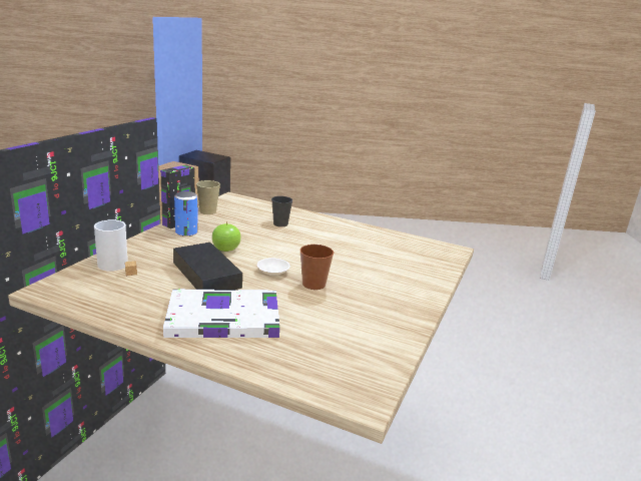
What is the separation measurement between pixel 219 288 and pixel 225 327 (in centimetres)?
19.3

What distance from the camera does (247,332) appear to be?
1.181 meters

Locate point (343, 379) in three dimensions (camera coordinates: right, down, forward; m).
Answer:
(0.044, 0.271, 1.082)

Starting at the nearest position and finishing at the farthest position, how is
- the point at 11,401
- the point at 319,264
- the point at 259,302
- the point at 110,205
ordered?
the point at 259,302 → the point at 319,264 → the point at 11,401 → the point at 110,205

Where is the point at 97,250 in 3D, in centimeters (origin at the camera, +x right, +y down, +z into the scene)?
(-56.3, 2.4, 140.1)

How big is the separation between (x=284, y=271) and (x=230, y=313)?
0.261 meters

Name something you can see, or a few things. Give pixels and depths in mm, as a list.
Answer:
- cup (281, 210): 1749 mm
- mug (110, 245): 1387 mm
- bowl (273, 266): 1505 mm
- can (185, 213): 1617 mm

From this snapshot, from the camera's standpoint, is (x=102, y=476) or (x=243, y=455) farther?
(x=243, y=455)

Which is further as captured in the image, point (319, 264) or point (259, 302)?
point (319, 264)

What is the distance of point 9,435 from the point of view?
178.9cm

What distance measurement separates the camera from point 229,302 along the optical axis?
126.9 centimetres

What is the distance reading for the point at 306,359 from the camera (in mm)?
1133

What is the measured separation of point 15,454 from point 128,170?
1025 mm

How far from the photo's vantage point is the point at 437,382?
265.3 centimetres

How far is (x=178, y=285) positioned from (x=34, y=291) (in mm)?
326

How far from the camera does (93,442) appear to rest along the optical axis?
2.133m

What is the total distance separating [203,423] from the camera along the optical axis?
89.54 inches

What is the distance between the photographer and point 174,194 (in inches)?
65.52
